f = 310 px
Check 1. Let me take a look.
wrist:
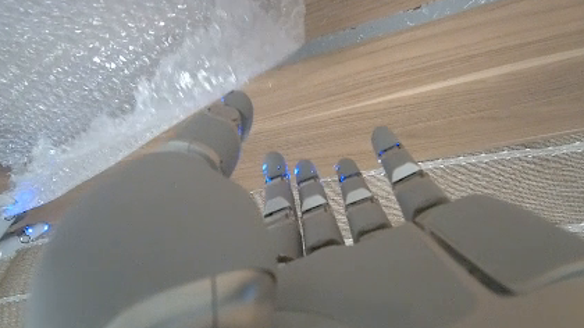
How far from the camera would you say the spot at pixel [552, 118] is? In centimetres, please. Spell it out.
forty-one centimetres
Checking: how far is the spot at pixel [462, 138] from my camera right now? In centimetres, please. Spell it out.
forty-four centimetres
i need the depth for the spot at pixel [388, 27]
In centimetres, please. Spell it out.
twenty-eight centimetres
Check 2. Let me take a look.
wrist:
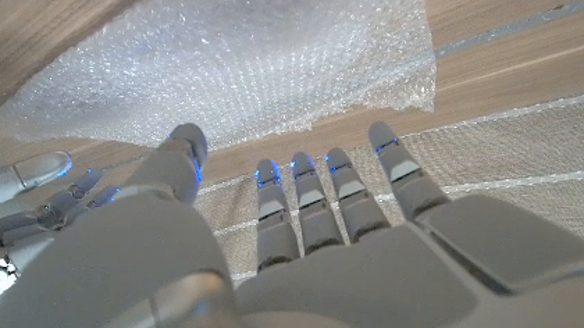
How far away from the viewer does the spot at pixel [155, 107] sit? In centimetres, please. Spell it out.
thirty-six centimetres
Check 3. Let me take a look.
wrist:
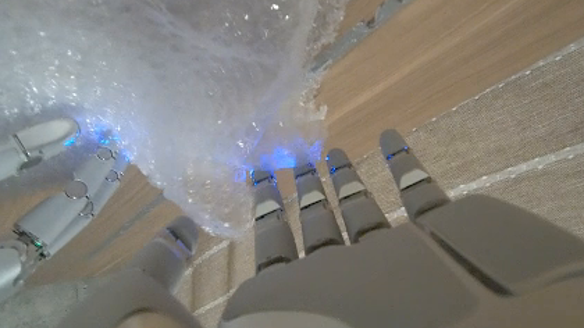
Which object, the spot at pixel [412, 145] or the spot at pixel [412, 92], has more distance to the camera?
the spot at pixel [412, 145]
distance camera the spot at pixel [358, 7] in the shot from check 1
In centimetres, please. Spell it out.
twenty-seven centimetres
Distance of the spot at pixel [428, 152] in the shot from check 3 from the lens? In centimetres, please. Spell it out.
forty-seven centimetres
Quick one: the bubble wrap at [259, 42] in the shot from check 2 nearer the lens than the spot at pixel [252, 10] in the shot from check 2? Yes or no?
no
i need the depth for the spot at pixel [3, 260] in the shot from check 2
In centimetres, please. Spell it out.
twenty-one centimetres
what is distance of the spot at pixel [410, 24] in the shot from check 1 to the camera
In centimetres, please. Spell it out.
twenty-eight centimetres
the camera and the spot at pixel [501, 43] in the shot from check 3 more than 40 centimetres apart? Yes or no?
no
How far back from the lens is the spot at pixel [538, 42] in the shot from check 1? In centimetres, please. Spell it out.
thirty centimetres
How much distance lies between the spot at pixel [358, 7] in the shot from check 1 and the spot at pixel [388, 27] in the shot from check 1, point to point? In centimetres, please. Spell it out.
four centimetres
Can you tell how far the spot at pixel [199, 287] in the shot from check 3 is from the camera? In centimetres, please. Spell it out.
eighty centimetres
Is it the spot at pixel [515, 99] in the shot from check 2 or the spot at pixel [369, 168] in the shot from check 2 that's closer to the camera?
the spot at pixel [515, 99] in the shot from check 2
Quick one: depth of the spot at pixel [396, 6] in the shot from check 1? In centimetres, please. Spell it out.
twenty-seven centimetres
